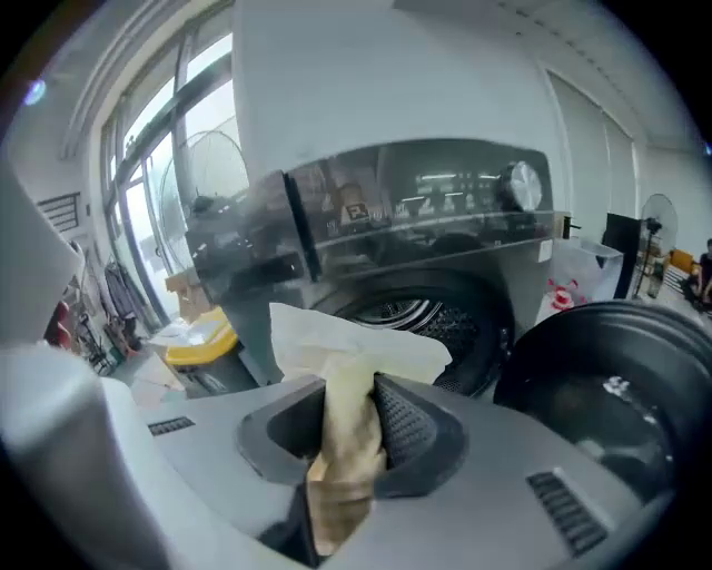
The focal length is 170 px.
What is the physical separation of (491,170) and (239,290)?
366 millimetres

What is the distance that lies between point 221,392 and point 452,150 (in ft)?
3.179

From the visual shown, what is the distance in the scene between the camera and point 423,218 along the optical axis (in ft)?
0.559

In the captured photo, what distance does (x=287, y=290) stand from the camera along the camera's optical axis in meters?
0.214

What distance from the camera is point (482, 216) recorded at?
16.3 cm

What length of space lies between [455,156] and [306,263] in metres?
0.211

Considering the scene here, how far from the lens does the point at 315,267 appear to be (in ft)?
0.655

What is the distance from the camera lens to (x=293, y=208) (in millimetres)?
171

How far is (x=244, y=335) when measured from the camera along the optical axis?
0.881 feet

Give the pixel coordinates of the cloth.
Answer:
[350,366]

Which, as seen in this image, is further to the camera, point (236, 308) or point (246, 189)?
point (236, 308)

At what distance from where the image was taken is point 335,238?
18.5 centimetres

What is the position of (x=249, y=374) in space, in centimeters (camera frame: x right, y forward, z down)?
(-38.8, 51.7, 31.0)

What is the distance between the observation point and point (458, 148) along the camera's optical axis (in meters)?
0.135

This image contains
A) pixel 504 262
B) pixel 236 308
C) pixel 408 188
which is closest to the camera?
pixel 408 188

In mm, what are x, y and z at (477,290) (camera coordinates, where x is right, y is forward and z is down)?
(175, 211, 0)

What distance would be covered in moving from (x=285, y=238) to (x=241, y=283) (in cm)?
9.9
